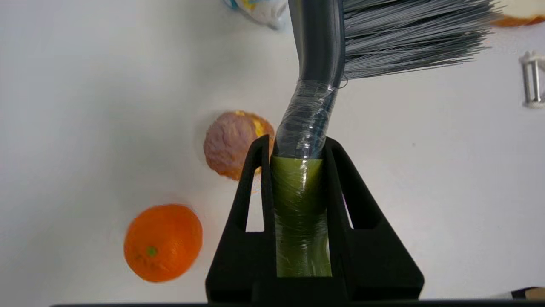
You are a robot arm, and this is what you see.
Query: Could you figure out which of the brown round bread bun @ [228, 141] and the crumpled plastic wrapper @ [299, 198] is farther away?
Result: brown round bread bun
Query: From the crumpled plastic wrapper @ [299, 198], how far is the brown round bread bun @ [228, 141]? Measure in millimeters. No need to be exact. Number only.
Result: 176
